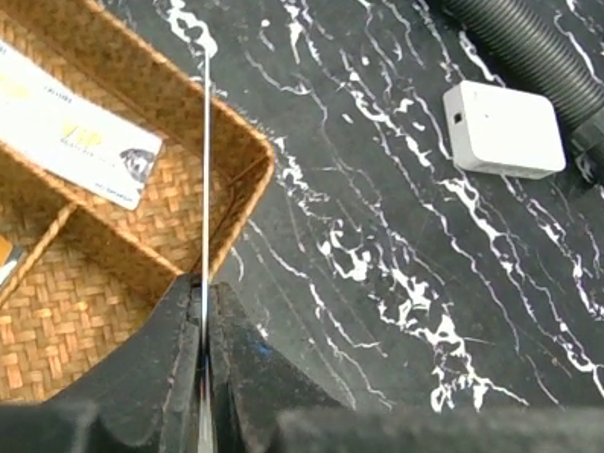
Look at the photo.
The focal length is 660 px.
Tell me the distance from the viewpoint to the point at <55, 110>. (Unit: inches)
~15.1 in
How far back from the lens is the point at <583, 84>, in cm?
~59.7 cm
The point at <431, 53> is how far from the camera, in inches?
~22.8 in
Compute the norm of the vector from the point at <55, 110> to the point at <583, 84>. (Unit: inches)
~17.6 in
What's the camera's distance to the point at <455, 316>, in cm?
~51.1 cm
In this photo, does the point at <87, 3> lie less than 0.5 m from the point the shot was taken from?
yes
